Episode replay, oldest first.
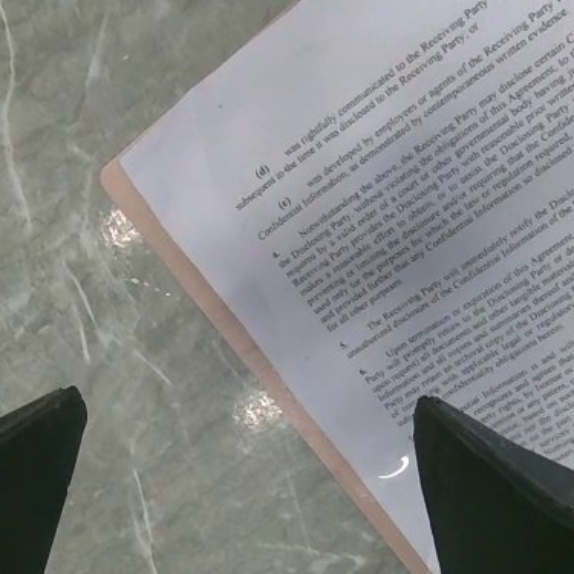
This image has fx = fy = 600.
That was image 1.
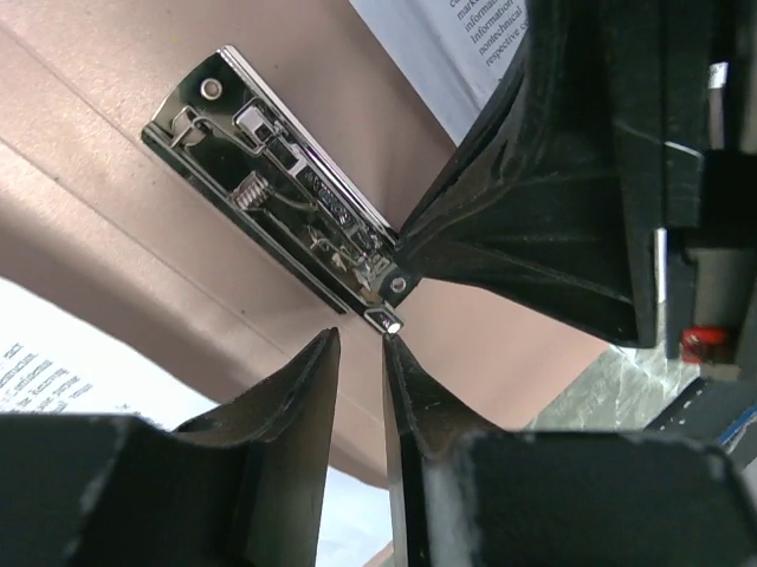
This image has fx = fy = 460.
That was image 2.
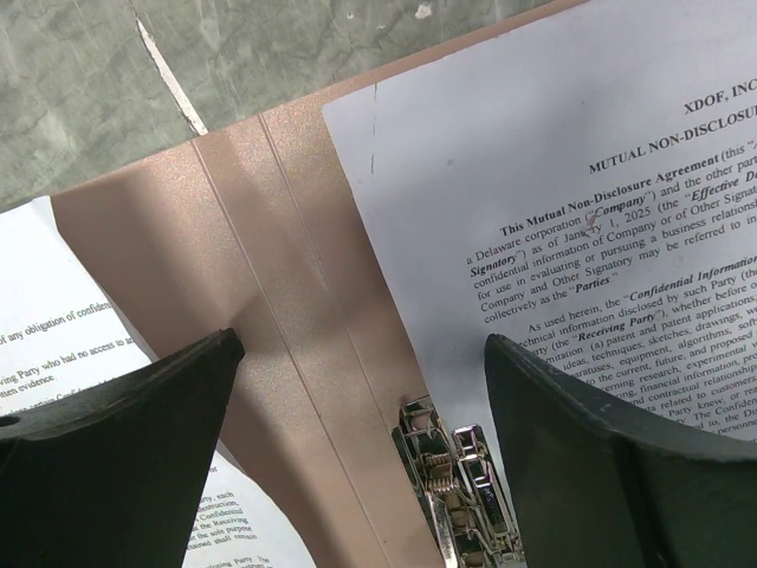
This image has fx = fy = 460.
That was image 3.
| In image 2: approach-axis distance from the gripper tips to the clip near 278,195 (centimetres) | 3.0 |
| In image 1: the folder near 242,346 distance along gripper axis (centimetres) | 6.3 |
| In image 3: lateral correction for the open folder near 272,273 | left |
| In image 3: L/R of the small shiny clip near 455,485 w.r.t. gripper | right |
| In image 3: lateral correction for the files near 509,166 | right |
